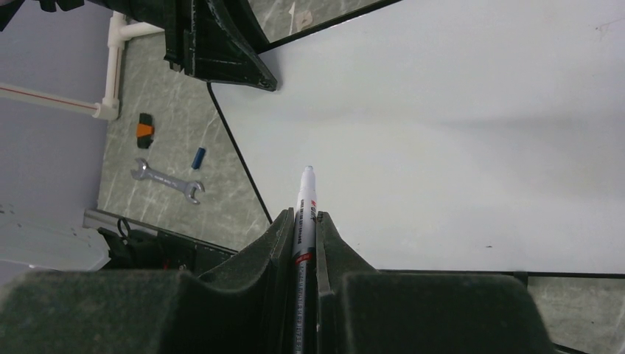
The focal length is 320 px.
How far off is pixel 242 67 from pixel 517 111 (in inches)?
9.57

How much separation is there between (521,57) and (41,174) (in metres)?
0.89

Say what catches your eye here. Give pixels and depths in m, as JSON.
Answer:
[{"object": "marker", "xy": [306, 210], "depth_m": 0.137}]

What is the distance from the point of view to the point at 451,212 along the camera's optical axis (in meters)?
0.32

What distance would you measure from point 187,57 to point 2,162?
619 millimetres

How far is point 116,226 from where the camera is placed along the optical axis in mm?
715

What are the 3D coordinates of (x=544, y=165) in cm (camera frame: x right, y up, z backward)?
(18.6, 0.8, -26.1)

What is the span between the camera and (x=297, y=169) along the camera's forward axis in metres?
0.40

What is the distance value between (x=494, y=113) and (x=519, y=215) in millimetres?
101

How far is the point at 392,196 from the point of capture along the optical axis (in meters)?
0.35

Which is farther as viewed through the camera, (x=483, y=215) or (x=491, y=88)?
(x=483, y=215)

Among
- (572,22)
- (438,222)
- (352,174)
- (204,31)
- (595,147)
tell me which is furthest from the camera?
(352,174)

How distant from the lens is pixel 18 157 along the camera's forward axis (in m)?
0.65

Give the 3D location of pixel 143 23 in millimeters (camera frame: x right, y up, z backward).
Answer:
(-376, 327, -681)

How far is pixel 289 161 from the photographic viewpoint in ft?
1.31

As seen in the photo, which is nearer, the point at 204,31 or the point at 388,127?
the point at 204,31

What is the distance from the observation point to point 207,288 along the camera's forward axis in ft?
0.14

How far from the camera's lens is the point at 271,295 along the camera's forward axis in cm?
7.6
